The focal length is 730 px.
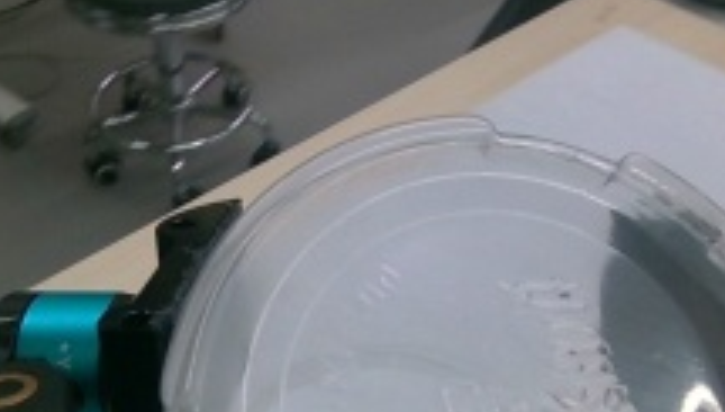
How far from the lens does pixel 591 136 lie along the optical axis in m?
0.588

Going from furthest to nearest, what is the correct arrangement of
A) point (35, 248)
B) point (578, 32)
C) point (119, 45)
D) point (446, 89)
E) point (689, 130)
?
point (119, 45), point (35, 248), point (578, 32), point (446, 89), point (689, 130)

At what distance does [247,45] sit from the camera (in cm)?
183.9

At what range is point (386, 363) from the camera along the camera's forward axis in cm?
7.7

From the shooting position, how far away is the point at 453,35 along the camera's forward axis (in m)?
1.935

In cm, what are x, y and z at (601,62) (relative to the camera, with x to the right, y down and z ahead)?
(21.7, -12.9, 67.2)

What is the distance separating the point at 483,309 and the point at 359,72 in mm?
1730

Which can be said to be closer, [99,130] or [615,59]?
[615,59]

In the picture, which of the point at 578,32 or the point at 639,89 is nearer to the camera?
the point at 639,89

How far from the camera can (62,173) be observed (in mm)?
1480

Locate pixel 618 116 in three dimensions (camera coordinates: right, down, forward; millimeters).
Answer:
(212, -73, 610)

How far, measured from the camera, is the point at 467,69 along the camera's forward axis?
0.683m

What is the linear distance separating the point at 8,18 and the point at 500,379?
209.7cm

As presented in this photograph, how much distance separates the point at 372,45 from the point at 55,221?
0.891 meters

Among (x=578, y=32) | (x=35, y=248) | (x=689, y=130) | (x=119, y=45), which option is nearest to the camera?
(x=689, y=130)

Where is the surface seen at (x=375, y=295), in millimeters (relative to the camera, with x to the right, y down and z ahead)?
(1, 10, 80)

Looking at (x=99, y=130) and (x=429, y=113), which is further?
(x=99, y=130)

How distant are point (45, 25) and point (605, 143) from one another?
1.685m

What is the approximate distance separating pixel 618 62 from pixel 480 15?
1.402 meters

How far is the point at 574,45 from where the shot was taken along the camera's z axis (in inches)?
28.42

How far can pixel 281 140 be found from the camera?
1.573m

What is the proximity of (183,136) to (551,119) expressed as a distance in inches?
39.18

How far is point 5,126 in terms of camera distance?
1.491 meters
